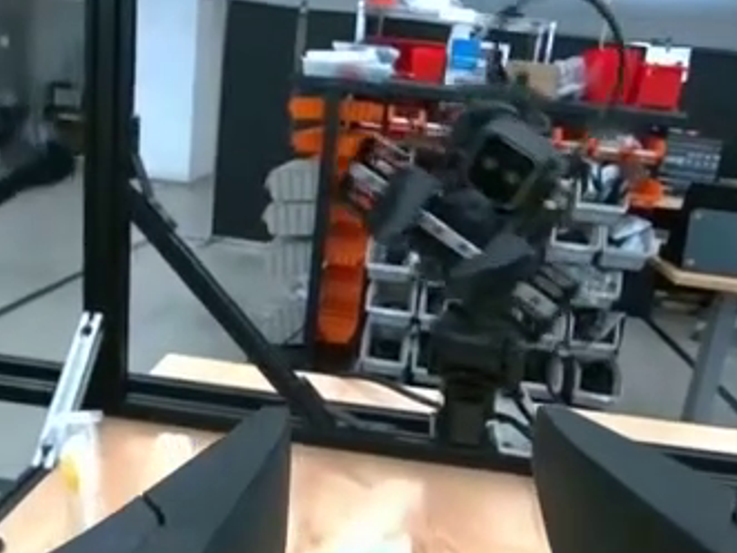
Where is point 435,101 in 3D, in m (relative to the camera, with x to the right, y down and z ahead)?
(0.205, -0.541, 2.263)

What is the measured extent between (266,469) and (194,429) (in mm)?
650

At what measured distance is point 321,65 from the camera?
8.570 ft

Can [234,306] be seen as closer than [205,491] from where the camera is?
No

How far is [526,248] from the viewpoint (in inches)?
19.28

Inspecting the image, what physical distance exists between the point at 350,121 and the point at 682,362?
7.042 ft

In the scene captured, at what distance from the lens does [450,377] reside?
68.9cm

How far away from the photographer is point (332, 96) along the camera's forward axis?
2.580 metres

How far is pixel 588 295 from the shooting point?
2.239 m

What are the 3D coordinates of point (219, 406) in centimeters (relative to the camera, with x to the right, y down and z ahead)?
(-15.3, 13.4, 72.3)

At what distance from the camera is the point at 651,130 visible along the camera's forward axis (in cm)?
220.6

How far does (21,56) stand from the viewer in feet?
15.257

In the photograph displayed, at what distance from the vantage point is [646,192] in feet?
7.266

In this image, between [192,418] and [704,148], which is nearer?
[192,418]

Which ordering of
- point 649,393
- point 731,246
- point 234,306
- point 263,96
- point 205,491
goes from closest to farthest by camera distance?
point 205,491 → point 234,306 → point 731,246 → point 649,393 → point 263,96

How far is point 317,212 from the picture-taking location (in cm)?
270.0

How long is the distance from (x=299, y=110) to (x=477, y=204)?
227.6 centimetres

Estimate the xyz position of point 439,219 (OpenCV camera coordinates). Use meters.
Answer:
(0.049, -0.039, 0.504)

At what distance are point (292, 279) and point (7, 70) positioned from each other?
305.6 centimetres

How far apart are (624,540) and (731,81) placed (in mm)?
5326

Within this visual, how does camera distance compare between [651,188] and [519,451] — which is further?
[651,188]

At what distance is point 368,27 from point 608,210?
93.25 inches

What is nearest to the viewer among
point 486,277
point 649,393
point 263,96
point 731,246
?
point 486,277
